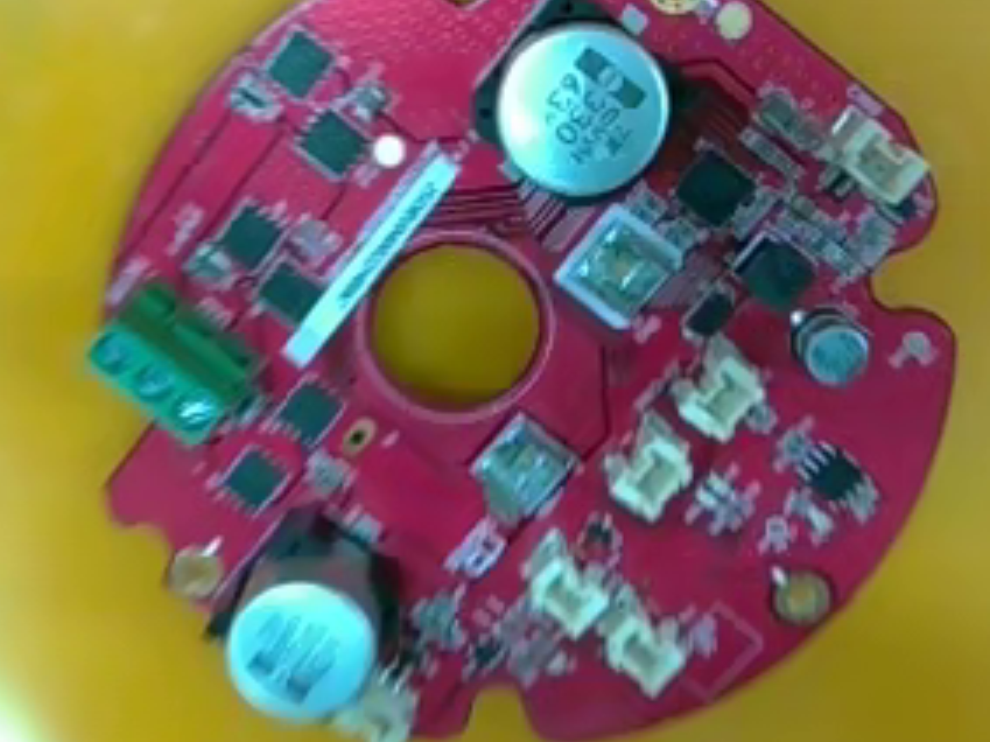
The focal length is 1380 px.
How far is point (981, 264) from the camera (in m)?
0.16
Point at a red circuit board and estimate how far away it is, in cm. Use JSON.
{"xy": [411, 75], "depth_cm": 14.5}
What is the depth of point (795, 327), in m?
0.15
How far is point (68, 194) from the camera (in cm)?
15.2
